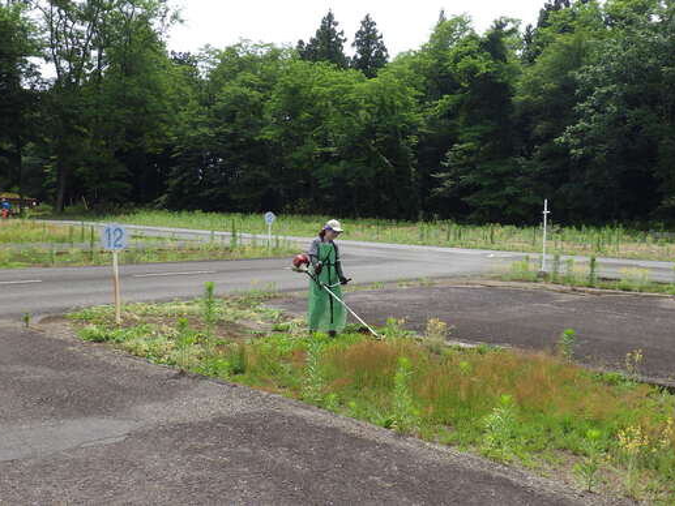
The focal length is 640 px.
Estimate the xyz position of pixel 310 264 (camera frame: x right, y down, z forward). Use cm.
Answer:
(-38, 15, 891)

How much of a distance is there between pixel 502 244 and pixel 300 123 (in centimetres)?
3391

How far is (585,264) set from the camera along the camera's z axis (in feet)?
69.6

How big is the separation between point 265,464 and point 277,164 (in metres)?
59.9

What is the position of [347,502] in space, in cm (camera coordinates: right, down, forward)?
(7, 154, 393)

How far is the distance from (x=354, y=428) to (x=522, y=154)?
169ft

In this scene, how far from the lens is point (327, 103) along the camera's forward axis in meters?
59.2

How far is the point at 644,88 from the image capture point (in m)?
40.2

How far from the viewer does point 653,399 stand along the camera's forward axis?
6.14 meters

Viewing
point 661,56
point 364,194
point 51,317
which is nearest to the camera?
point 51,317

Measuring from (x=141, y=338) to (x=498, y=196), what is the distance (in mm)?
45511

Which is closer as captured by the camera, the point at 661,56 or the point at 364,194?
the point at 661,56

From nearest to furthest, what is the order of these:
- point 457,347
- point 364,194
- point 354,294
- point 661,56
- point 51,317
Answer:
point 457,347, point 51,317, point 354,294, point 661,56, point 364,194

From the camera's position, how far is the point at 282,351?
790 cm

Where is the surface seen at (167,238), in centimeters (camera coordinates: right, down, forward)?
(-777, -69, 2975)

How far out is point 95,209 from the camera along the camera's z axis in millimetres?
61588

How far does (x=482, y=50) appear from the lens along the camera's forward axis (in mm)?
52779

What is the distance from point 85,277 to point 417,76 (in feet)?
165

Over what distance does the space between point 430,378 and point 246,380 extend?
6.50 feet

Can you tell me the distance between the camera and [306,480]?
4.24m

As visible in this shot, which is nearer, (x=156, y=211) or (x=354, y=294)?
(x=354, y=294)

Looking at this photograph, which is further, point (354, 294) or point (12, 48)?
point (12, 48)

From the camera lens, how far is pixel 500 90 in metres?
52.4
